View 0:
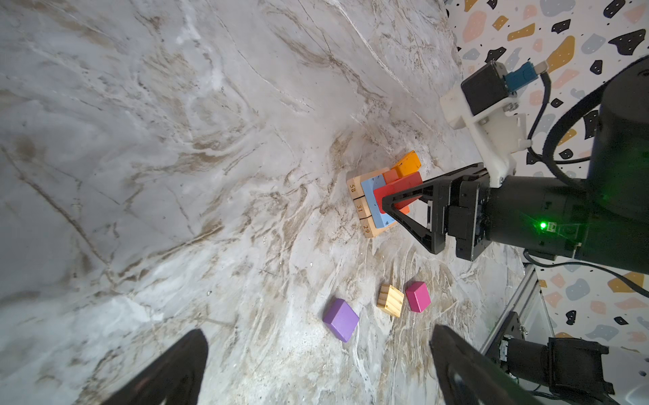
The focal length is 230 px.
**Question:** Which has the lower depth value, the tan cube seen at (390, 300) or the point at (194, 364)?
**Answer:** the point at (194, 364)

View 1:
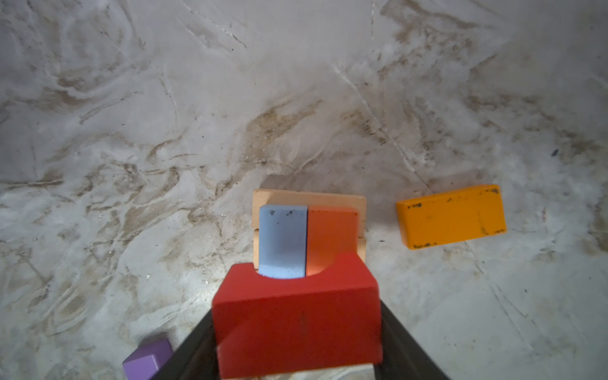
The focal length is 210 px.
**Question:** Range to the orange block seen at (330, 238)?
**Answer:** 0.124 m

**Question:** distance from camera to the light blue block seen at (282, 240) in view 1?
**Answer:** 0.126 m

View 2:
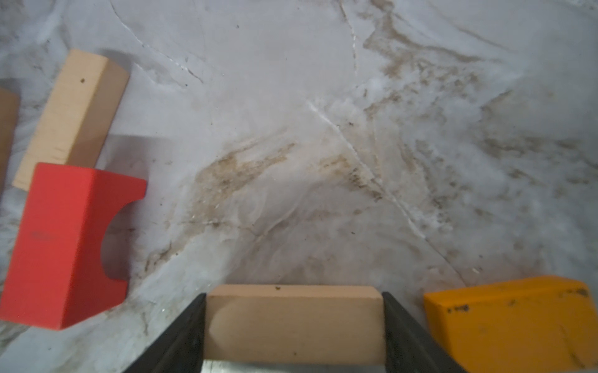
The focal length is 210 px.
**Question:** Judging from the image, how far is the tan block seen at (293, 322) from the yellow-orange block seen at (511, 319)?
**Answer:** 0.085 m

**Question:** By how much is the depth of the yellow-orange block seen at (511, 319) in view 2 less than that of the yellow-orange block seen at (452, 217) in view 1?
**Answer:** 0.051 m

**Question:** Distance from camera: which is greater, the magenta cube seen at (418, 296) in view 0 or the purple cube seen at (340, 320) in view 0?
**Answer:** the magenta cube

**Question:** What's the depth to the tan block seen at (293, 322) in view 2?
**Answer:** 0.086 m

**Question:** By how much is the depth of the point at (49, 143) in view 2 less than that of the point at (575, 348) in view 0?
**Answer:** 0.257 m

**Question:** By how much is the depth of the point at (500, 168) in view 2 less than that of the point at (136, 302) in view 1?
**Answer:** 0.069 m

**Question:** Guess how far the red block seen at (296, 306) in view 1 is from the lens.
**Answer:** 0.075 m

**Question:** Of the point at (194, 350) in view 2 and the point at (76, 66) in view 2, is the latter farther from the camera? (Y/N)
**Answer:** Y

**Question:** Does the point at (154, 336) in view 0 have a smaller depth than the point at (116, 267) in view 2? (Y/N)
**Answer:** N

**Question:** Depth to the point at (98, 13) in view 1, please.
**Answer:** 0.159 m

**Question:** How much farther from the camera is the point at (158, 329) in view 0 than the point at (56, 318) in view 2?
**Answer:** 0.093 m

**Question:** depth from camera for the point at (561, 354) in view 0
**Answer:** 0.377 m

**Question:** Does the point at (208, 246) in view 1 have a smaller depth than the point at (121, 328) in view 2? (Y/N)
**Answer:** N

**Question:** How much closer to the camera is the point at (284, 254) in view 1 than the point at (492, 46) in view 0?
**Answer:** 0.466 m

